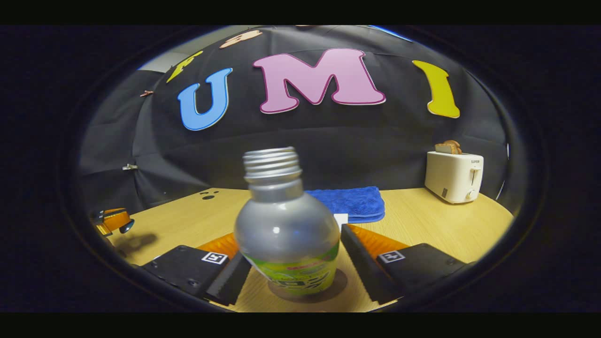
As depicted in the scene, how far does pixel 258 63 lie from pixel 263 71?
4.7 cm

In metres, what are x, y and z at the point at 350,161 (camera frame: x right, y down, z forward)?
(0.144, -0.039, 0.429)

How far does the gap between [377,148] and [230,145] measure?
0.485 metres

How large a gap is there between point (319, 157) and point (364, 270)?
392 mm

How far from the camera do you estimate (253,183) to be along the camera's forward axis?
8.4 centimetres

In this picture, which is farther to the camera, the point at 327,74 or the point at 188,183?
the point at 188,183

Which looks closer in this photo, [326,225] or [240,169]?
[326,225]

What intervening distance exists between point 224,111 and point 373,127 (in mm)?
481

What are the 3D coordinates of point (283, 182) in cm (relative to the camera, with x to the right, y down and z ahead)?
(-1.0, 0.6, 8.3)

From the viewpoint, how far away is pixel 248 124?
1.445ft

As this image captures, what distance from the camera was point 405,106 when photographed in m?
0.318

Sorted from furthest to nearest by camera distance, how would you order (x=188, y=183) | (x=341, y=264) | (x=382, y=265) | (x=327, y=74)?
(x=188, y=183) → (x=327, y=74) → (x=341, y=264) → (x=382, y=265)

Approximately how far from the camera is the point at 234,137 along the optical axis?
0.466m

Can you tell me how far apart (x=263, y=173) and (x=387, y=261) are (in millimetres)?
94

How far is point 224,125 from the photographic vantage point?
1.481 feet

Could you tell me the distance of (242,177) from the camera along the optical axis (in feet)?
1.740

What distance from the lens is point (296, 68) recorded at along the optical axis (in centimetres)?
34.0

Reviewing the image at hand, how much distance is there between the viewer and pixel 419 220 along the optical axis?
22.8 cm

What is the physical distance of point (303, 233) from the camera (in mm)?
76

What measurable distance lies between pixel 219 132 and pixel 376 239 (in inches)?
21.95

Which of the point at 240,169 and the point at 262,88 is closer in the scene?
the point at 262,88

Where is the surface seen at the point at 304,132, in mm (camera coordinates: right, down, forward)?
(8, -133, 422)

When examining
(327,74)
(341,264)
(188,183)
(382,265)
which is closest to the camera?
(382,265)
